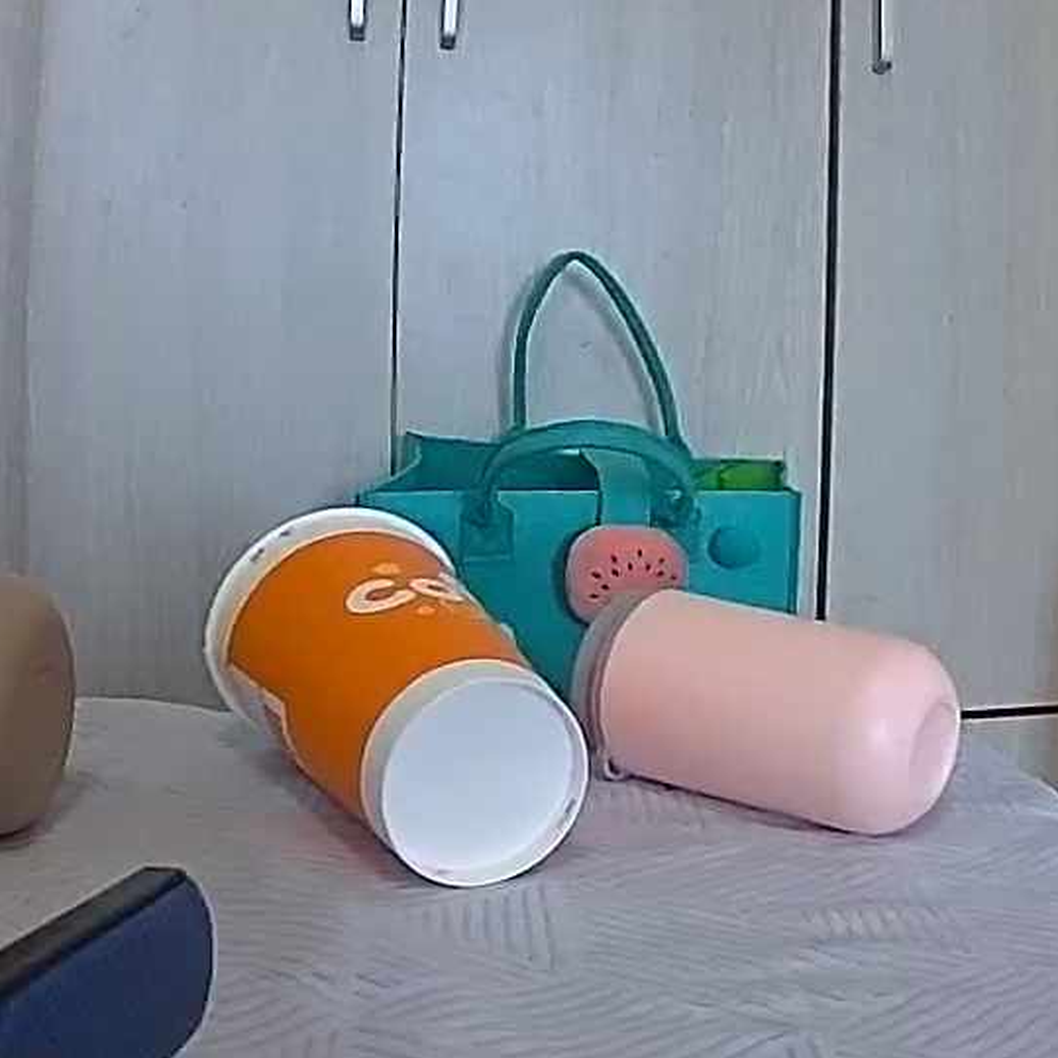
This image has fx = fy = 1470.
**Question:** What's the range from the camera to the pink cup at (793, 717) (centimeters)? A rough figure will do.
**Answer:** Roughly 42 centimeters.

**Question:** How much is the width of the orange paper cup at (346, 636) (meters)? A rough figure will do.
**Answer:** Roughly 0.07 meters.

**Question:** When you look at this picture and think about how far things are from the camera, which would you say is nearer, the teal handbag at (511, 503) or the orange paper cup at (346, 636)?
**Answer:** The orange paper cup.

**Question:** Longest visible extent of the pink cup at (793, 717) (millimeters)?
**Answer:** Roughly 121 millimeters.

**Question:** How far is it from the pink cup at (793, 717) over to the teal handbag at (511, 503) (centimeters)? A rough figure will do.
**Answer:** Roughly 54 centimeters.

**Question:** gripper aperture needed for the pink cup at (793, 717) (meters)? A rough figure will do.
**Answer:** Roughly 0.06 meters.

